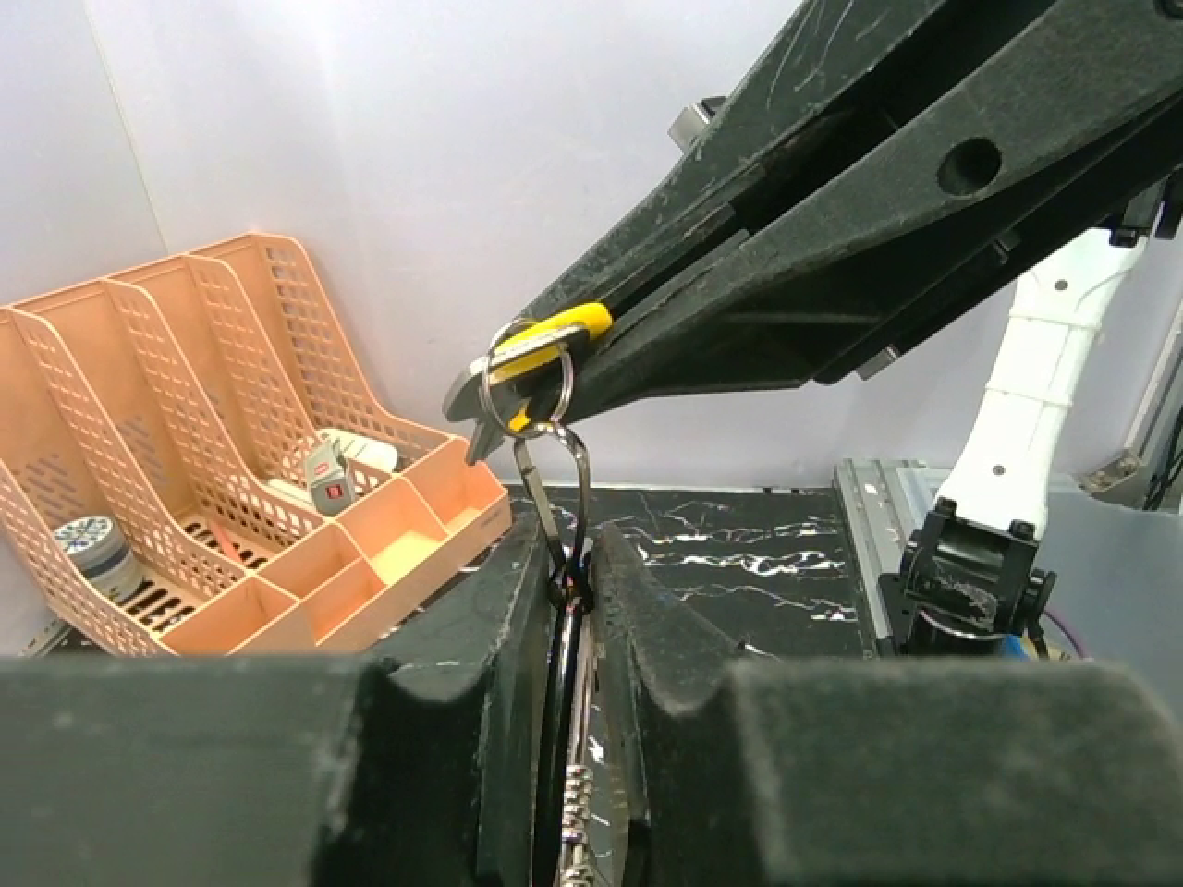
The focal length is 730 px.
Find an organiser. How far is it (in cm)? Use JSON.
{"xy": [167, 398], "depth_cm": 70.1}
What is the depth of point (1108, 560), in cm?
64.3
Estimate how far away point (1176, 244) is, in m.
0.627
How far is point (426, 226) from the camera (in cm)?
72.4
